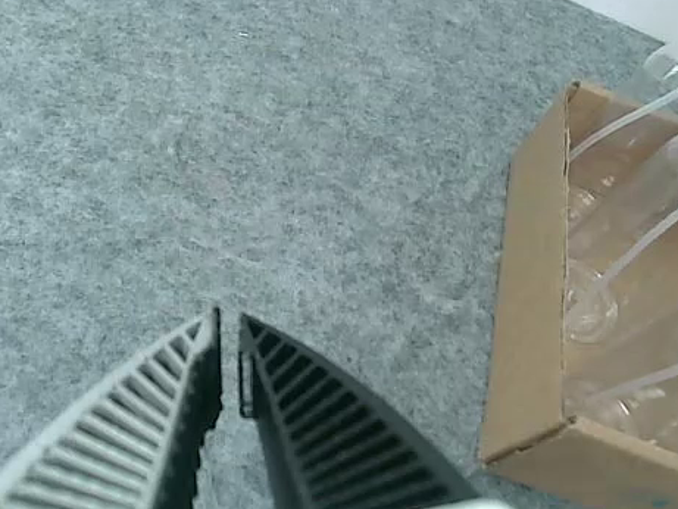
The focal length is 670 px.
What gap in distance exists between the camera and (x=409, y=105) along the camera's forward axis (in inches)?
16.43

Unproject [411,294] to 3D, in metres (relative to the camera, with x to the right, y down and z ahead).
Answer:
(0.039, 0.022, 0.366)

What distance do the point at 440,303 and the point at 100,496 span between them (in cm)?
29.6

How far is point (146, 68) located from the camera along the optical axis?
1.200 ft

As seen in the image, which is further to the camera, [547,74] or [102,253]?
[547,74]

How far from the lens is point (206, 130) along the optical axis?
1.188 feet

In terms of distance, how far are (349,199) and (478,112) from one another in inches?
4.59

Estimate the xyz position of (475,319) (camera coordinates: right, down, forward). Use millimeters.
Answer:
(74, 36, 373)

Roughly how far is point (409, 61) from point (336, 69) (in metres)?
0.054

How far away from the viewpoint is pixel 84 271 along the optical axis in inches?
12.22

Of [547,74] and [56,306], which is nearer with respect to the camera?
[56,306]

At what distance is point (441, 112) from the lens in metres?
0.423

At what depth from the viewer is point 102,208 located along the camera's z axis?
32.5 centimetres

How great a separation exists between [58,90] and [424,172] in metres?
0.211

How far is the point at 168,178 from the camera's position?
34.3 cm

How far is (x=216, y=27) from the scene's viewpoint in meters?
0.394
